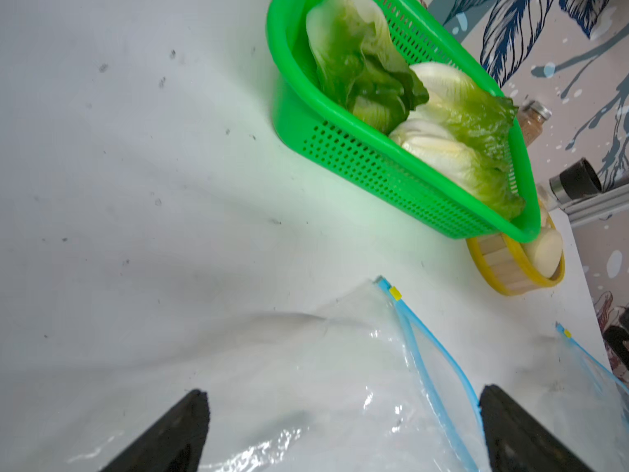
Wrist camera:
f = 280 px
| the green basket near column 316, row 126 side-to-side offset from the gripper axis | 2.2 centimeters left. |
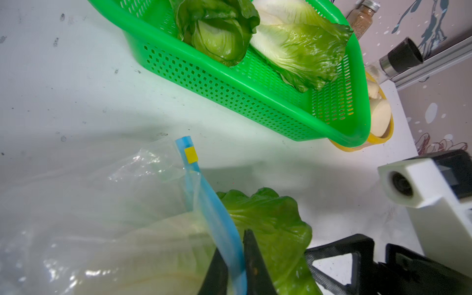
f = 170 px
| the yellow bowl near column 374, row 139 side-to-side offset from the gripper axis | 26.4 centimeters right. |
